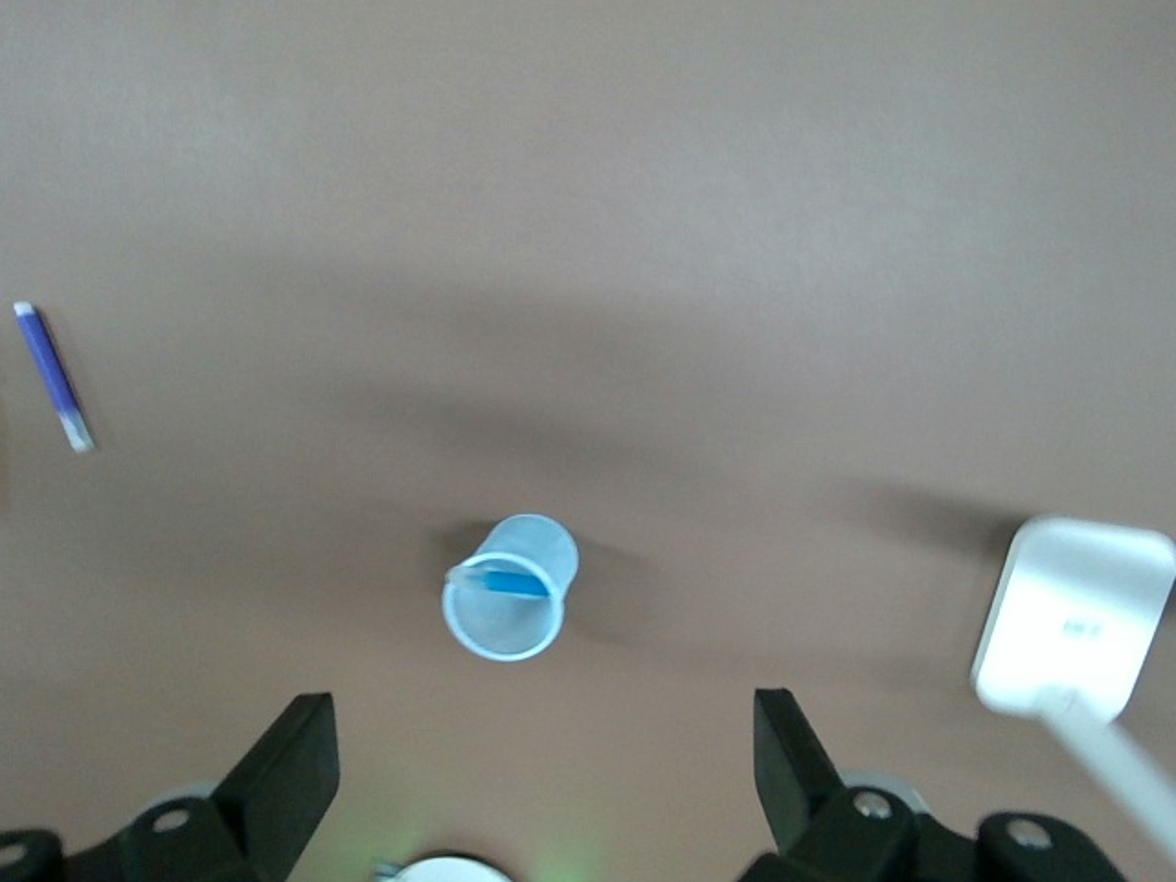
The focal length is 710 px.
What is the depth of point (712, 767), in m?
0.657
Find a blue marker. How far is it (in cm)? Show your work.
Position in the image: (33, 329)
Edges: (22, 302), (86, 451)
Size in pixels = sqrt((86 - 22)^2 + (451 - 302)^2) = 162 px
Real size: about 13.8 cm
Distance = focal length * real size / size in pixels = 710 * 13.8 / 162 = 60.5 cm
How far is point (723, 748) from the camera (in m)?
0.651
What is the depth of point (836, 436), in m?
0.568
